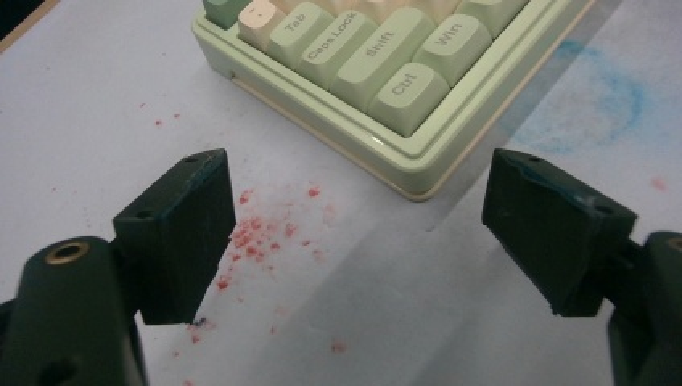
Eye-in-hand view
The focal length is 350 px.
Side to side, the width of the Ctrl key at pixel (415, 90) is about 2.2 cm.
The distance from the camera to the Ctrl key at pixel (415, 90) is 10.9 cm.
